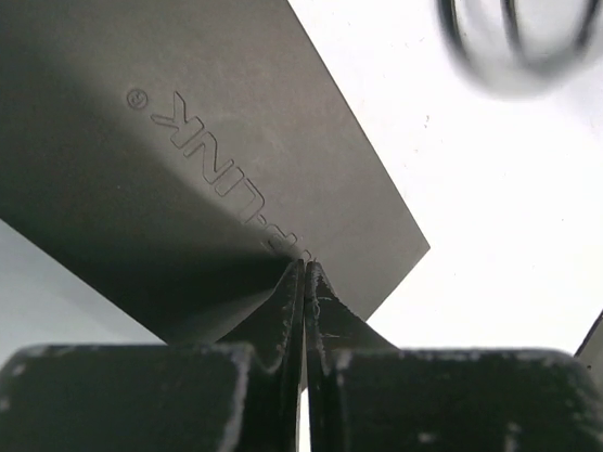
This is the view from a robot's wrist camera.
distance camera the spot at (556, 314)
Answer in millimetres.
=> roughly 321 mm
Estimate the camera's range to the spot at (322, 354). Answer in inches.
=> roughly 2.9 in
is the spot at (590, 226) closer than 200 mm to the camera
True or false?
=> false
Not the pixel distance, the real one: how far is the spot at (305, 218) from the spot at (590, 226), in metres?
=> roughly 0.271 m
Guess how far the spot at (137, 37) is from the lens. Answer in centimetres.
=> roughly 10.7 cm
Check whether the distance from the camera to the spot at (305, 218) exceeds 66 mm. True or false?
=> true
